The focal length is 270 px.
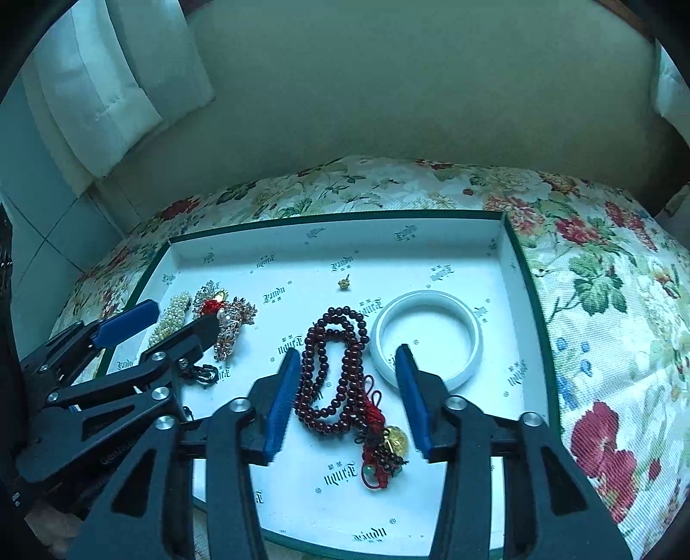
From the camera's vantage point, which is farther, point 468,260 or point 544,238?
point 544,238

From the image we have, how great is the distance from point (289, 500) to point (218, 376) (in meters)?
0.10

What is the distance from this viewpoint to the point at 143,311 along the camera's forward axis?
133 mm

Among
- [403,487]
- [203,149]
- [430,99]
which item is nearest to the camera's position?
[403,487]

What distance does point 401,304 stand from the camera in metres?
0.17

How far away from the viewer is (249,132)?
1.207 feet

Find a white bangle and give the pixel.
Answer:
(427, 340)

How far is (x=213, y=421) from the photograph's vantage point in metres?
0.07

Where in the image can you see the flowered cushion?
[604, 302]

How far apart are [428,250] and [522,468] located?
170 millimetres

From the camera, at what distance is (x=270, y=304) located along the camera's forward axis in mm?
201

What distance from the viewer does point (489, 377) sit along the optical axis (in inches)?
5.29

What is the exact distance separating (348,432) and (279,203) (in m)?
0.26

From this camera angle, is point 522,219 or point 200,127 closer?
point 522,219

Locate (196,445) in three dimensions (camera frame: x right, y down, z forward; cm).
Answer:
(-4.7, 4.9, 6.1)

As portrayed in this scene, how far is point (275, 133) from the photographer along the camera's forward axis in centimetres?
37.0

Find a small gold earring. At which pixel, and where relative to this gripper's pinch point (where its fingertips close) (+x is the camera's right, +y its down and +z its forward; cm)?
(343, 283), offset (-0.5, -4.0, 6.6)

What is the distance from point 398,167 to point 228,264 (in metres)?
0.23

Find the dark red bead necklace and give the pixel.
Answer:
(337, 371)

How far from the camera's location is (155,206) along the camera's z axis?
499 mm

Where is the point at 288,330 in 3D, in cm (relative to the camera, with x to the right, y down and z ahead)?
(-4.2, 3.0, 18.3)
